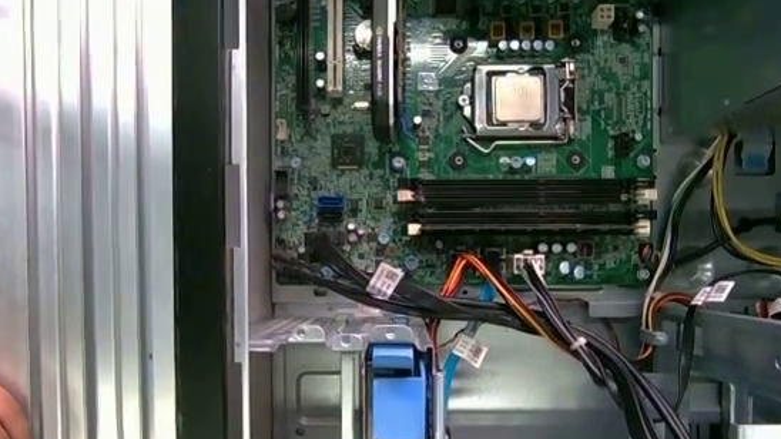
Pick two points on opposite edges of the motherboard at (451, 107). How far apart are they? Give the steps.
True size: about 24.5 cm
Edges: (274, 107), (653, 107)
Size in pixels = 653 - 274 = 379 px
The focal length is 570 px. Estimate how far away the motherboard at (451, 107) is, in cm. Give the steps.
Depth = focal length * true size / size in pixels = 570 * 24.5 / 379 = 36.8 cm
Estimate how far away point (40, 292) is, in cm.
39.1
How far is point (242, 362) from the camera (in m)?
0.219
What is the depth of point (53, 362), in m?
0.393
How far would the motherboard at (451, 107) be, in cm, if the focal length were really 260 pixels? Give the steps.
Depth = focal length * true size / size in pixels = 260 * 24.5 / 379 = 16.8 cm
